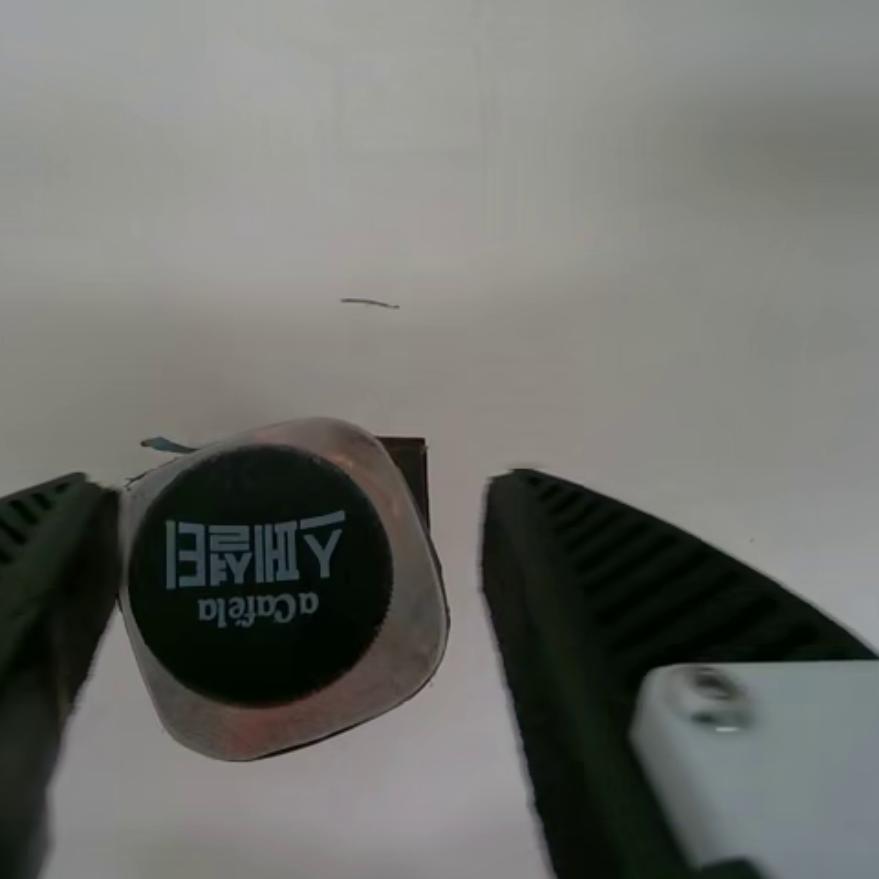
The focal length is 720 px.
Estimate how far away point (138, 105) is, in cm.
31.0
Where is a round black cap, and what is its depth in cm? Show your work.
Position in the image: (262, 575)
Edge pixels: (130, 575), (390, 575)
Span in pixels = 390 - 130 = 260 px
Real span ≈ 3.8 cm
Distance from the camera = focal length * real span / span in pixels = 720 * 3.8 / 260 = 10.5 cm
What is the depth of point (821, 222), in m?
0.307
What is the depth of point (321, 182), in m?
0.304
